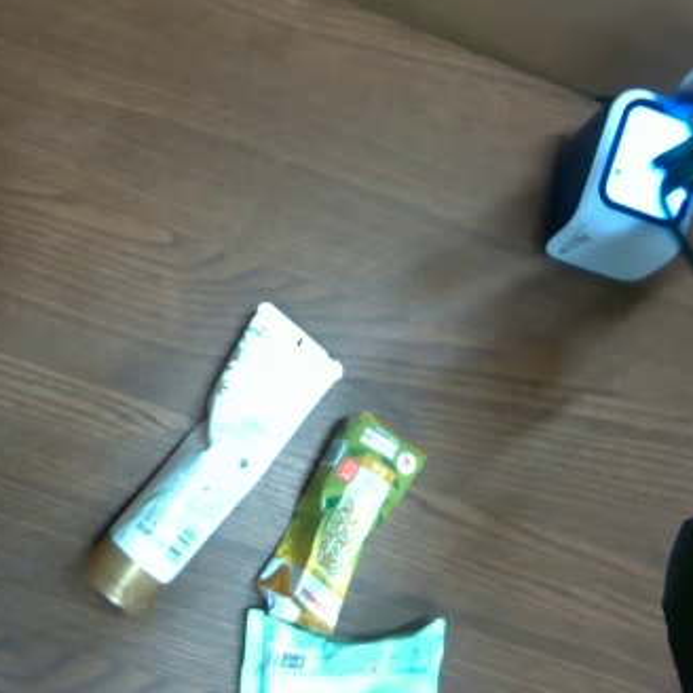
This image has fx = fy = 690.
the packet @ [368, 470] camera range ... 44.0 centimeters
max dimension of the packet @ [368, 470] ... 13.6 centimeters
